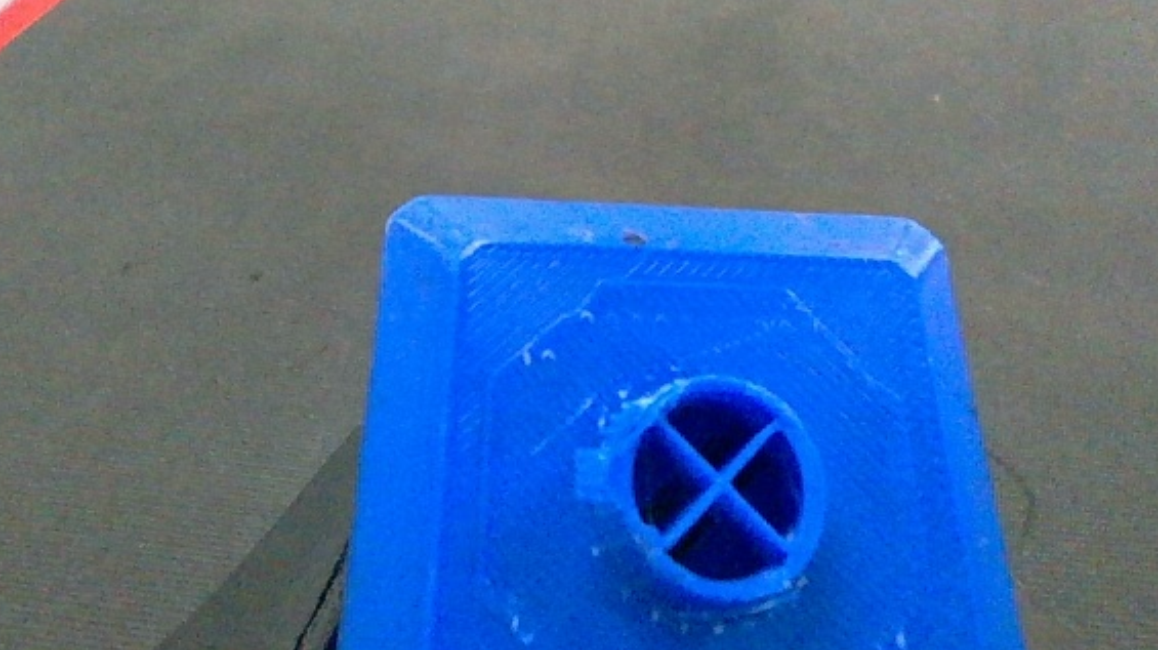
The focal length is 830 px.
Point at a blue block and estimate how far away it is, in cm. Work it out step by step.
Position in the image: (673, 452)
Edge pixels: (365, 441), (980, 441)
Apparent size = 980 − 365 = 615 px
Real size ≈ 4.7 cm
Depth = focal length × real size / apparent size = 830 × 4.7 / 615 = 6.3 cm
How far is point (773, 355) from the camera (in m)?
0.065
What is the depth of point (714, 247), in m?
0.068
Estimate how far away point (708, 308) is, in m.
0.066
